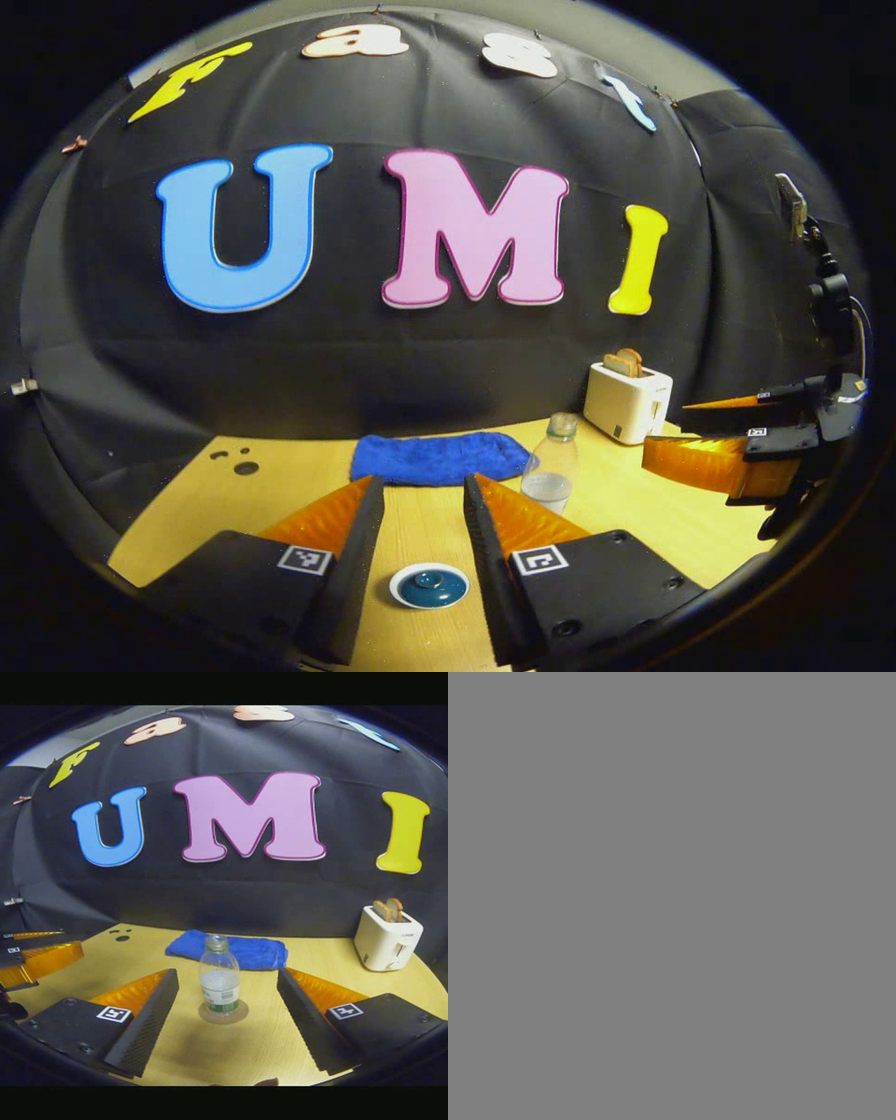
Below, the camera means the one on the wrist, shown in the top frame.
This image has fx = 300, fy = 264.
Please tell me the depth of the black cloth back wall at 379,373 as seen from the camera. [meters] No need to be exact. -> Estimated at 0.48 meters.
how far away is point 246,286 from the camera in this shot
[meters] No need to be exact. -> Maybe 0.36 meters.
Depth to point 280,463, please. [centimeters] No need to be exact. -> Somewhere near 43 centimeters.
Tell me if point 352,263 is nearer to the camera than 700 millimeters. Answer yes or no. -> yes
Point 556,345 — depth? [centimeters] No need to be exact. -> 54 centimeters or so.
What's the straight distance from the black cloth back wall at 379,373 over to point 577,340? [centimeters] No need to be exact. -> I'd say 38 centimeters.
